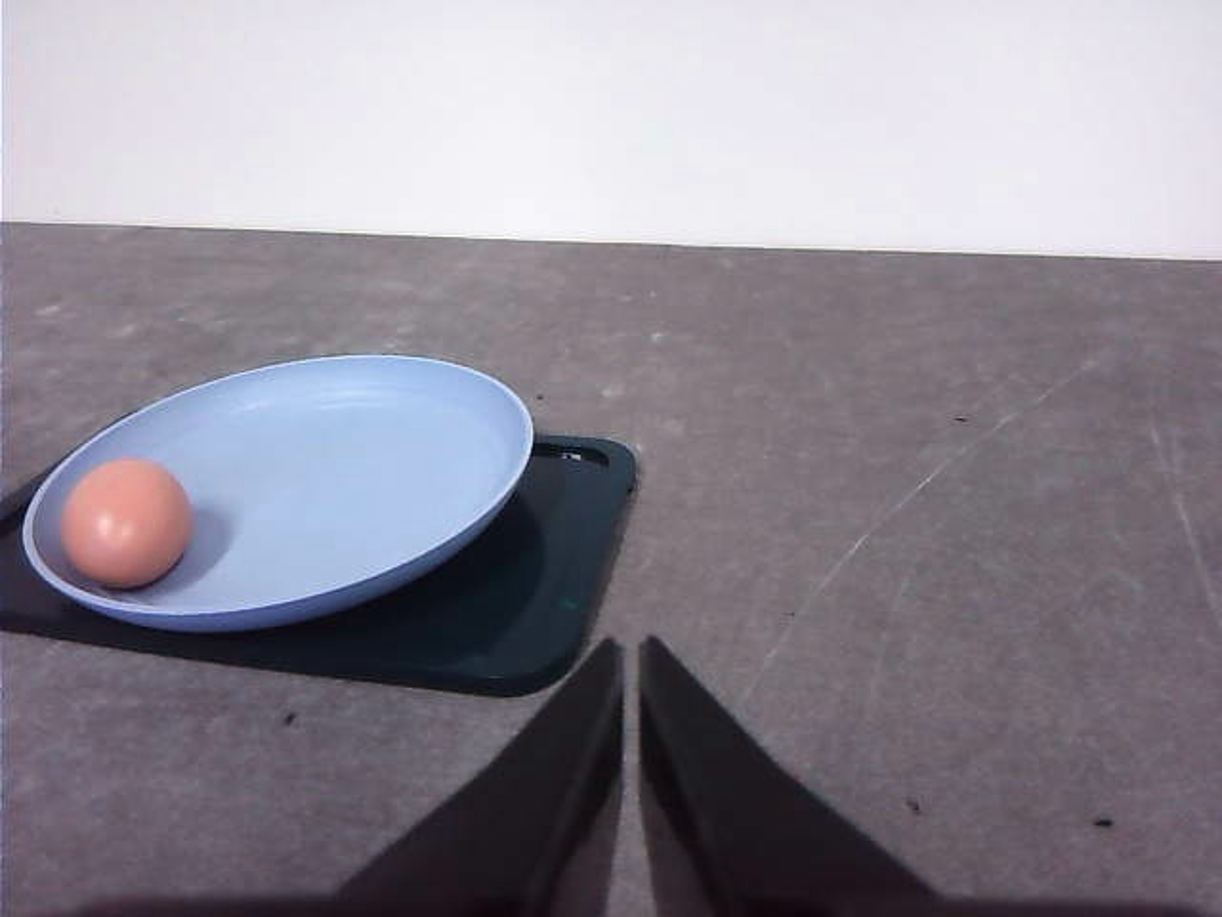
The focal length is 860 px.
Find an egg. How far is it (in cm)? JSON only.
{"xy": [126, 522], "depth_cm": 31.2}
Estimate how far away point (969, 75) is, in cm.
62.8
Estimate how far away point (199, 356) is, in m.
0.531
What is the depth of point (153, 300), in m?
0.616
